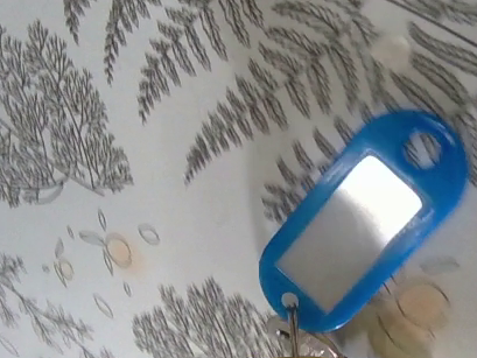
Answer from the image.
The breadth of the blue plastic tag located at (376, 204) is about 2.2 centimetres.
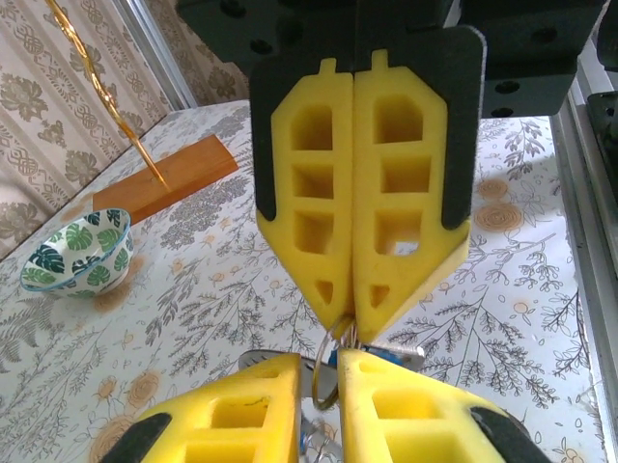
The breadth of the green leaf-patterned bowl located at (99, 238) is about 11.8 centimetres.
